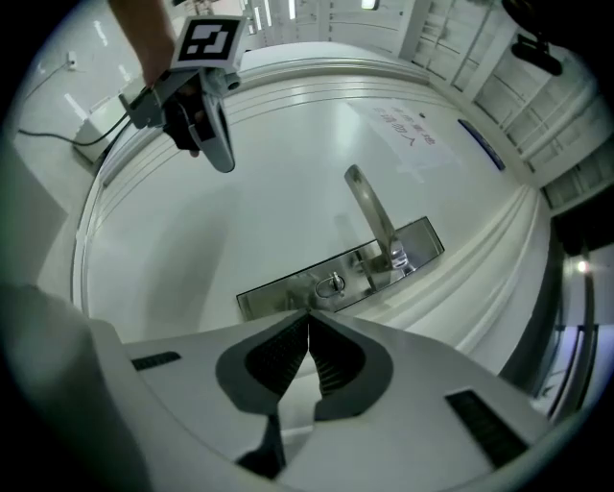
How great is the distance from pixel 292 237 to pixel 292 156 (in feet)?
0.570

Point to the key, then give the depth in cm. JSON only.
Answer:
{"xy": [330, 283], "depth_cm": 19.3}

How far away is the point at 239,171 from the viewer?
0.263 metres

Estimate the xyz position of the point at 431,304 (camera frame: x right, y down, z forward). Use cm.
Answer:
(17.1, 8.6, 15.8)

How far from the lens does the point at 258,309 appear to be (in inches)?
7.43

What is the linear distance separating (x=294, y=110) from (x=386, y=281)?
0.471 meters

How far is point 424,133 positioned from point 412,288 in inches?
17.59

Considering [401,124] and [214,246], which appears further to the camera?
[401,124]

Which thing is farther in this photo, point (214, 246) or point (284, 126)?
point (284, 126)

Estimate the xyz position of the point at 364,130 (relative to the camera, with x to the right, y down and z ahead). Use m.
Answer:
(0.135, -0.273, 0.289)

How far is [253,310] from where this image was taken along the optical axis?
18.9cm

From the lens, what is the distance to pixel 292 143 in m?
0.278

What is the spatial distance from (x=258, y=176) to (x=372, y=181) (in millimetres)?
216

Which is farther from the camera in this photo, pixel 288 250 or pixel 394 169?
pixel 394 169

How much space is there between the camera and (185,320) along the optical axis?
187mm

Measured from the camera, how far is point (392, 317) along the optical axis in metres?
0.162

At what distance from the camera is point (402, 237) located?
211 millimetres

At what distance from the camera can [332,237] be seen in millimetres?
220
